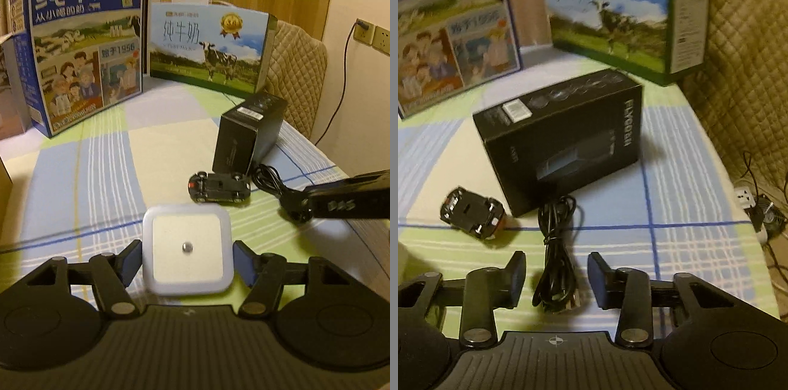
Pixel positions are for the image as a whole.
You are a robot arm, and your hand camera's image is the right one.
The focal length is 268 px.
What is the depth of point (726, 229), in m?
0.182
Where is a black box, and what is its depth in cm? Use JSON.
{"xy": [564, 136], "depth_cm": 18.5}
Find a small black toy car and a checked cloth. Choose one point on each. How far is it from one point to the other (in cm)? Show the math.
Small black toy car: pixel (474, 215), depth: about 20.0 cm
Checked cloth: pixel (682, 161), depth: about 23.6 cm
Difference in the image plane: about 19.0 cm
Depth difference = 23.6 - 20.0 = 3.6 cm
Distance = sqrt(difference in the image plane^2 + depth difference^2) = sqrt(19.0^2 + 3.6^2) = 19.3 cm
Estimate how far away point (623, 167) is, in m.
0.238
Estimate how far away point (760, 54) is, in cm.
39.0
